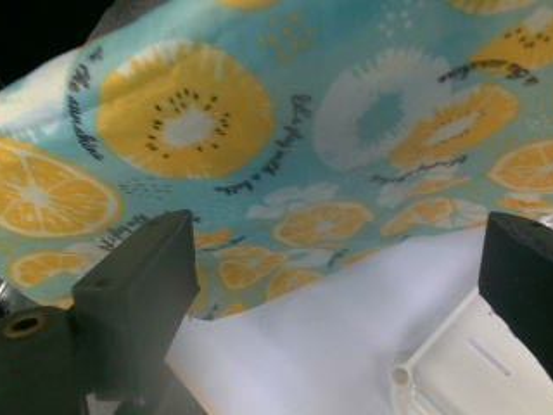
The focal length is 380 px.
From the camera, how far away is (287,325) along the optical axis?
333mm

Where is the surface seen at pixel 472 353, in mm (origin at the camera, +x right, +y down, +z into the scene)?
(149, 111, 274)

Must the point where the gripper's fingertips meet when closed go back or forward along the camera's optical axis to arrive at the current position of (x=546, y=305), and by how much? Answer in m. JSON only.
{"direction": "back", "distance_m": 0.039}

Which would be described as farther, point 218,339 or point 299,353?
point 218,339

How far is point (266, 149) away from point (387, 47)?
52 millimetres

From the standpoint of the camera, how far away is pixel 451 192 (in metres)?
0.188

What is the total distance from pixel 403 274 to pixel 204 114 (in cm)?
23.6

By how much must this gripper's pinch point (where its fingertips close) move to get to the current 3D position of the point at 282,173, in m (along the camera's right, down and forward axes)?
(-0.014, -0.019, 0.034)

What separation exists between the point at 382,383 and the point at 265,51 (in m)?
0.281

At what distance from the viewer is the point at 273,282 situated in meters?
0.251

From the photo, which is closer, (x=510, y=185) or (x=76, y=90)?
(x=76, y=90)

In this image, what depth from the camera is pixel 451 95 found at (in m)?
0.125

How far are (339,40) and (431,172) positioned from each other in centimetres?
8.9

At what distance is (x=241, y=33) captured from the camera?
10.0cm

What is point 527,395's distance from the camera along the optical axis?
0.843ft

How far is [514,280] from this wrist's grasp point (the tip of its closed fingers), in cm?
4.9

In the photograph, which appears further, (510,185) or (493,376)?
(493,376)

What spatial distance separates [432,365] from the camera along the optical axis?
0.283m

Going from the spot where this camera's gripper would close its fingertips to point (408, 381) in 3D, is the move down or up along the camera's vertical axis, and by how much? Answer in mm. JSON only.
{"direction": "down", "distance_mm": 118}

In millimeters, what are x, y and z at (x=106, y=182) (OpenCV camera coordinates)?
(-62, -9, 142)

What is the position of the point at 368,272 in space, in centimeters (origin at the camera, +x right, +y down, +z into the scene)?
(7.8, 5.4, 31.1)

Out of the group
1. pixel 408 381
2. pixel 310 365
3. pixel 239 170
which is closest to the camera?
pixel 239 170

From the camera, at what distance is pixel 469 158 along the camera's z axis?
0.160m

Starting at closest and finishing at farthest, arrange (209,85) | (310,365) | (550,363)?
1. (550,363)
2. (209,85)
3. (310,365)

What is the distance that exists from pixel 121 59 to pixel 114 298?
0.075 meters

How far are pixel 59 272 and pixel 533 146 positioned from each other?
0.223 meters

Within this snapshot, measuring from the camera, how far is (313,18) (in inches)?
3.81
